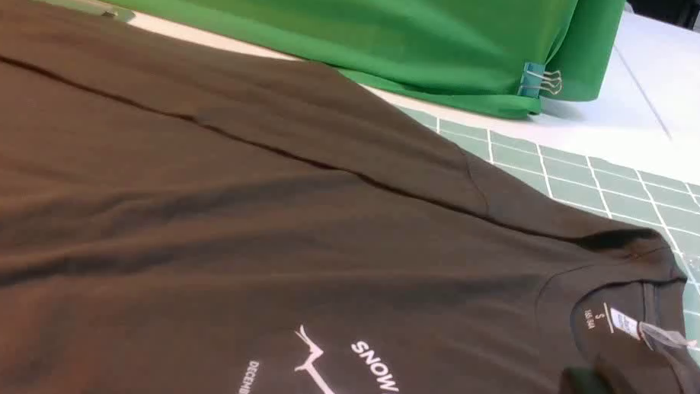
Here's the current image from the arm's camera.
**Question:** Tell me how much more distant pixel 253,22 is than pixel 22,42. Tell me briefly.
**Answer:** About 0.125m.

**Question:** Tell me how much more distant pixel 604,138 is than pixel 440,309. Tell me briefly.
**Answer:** About 0.297m.

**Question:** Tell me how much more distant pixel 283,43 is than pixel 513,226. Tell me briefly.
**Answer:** About 0.191m.

